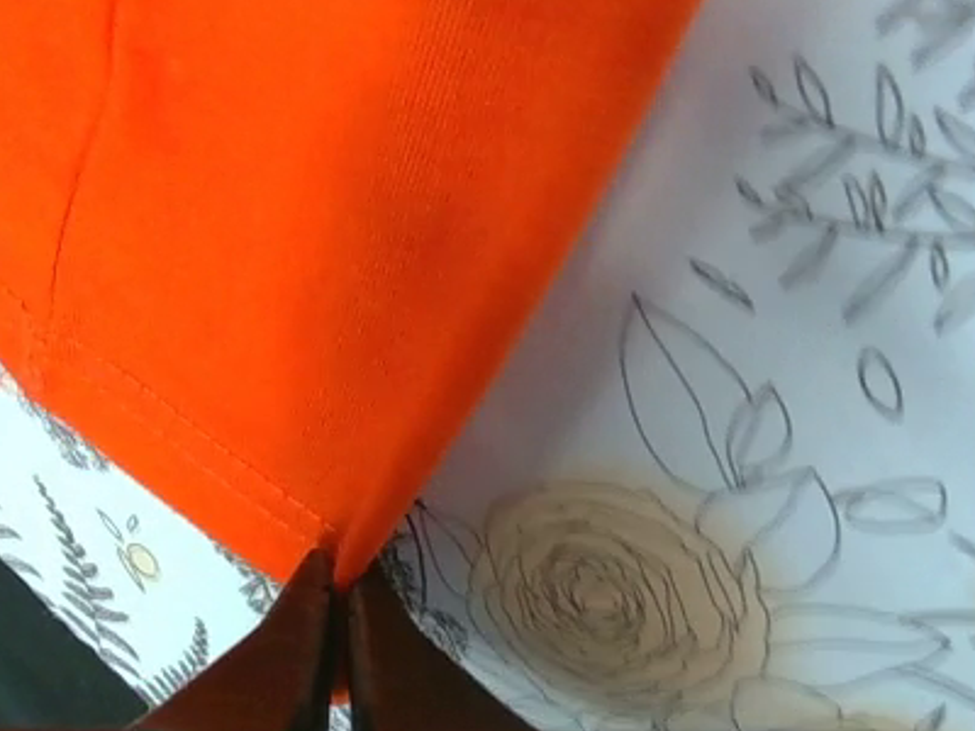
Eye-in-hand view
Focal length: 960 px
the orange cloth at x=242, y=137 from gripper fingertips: 7 cm
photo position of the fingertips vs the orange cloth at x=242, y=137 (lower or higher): lower
